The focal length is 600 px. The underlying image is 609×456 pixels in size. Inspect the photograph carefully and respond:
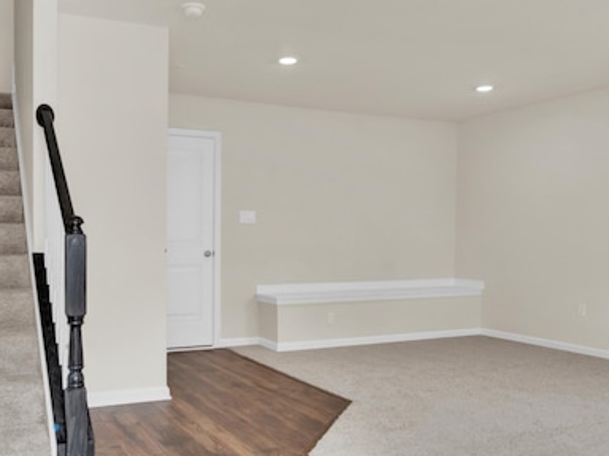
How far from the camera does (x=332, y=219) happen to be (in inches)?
256

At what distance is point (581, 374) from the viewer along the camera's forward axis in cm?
492

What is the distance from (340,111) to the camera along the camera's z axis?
6.51 m

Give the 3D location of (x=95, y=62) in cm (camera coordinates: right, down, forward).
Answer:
(-130, -103, 369)

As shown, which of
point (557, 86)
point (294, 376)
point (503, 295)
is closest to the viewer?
point (294, 376)

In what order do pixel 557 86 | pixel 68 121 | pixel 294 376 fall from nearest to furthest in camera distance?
pixel 68 121 < pixel 294 376 < pixel 557 86

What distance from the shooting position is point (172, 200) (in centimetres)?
557

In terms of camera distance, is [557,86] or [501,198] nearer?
[557,86]

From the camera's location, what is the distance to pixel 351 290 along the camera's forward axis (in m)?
6.39

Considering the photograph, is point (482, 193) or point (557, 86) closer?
point (557, 86)

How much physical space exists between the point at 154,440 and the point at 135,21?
8.31ft

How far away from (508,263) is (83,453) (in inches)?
211

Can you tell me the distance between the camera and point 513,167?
6.60 m

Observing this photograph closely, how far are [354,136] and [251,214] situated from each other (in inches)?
59.7

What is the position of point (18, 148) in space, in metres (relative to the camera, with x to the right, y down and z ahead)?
(-2.04, -0.57, 4.14)

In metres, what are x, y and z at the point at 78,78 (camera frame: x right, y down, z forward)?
(-1.40, -0.92, 3.64)

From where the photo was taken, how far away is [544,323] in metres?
6.19

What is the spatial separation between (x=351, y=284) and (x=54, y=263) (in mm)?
4087

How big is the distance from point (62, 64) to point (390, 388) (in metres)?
3.09

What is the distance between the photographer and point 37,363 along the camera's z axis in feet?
9.01

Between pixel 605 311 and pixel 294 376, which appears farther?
pixel 605 311

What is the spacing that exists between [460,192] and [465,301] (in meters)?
1.32

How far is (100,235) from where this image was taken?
367cm
